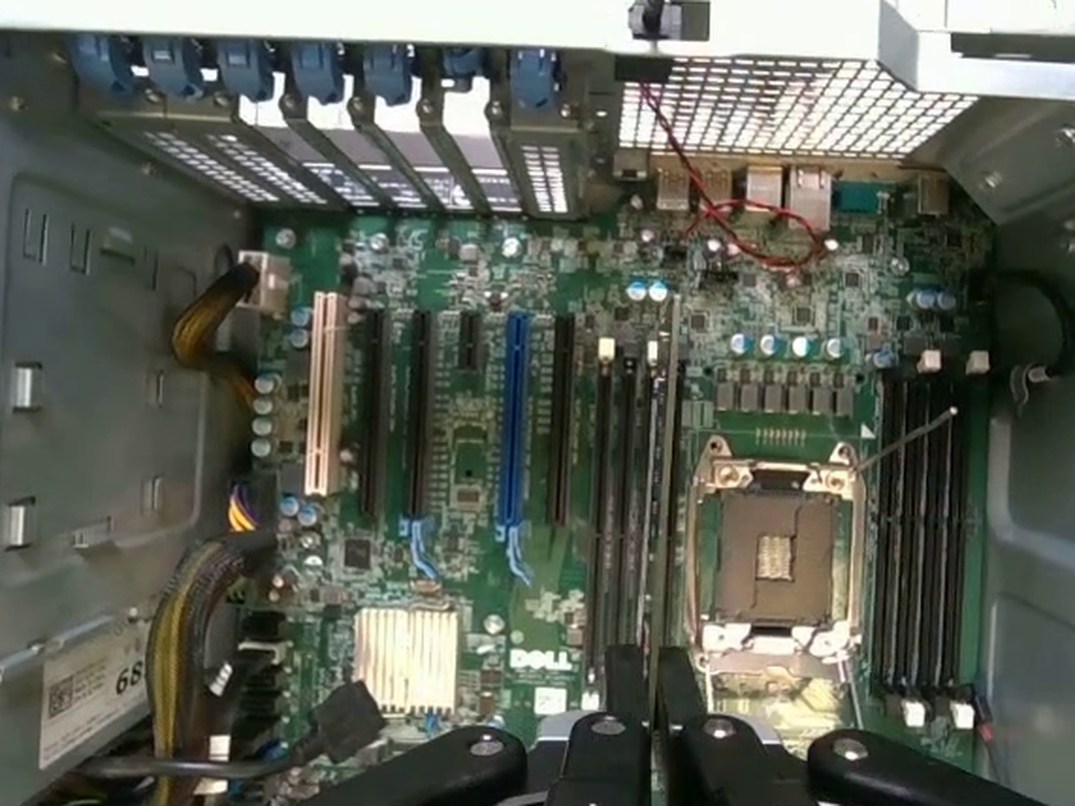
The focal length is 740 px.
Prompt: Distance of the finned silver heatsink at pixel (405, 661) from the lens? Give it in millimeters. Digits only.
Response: 317

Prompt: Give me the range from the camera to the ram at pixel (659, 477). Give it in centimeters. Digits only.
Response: 32.3

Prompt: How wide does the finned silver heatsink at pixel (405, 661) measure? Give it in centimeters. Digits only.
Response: 4.3

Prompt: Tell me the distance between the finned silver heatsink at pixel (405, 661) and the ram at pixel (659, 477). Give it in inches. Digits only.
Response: 5.3

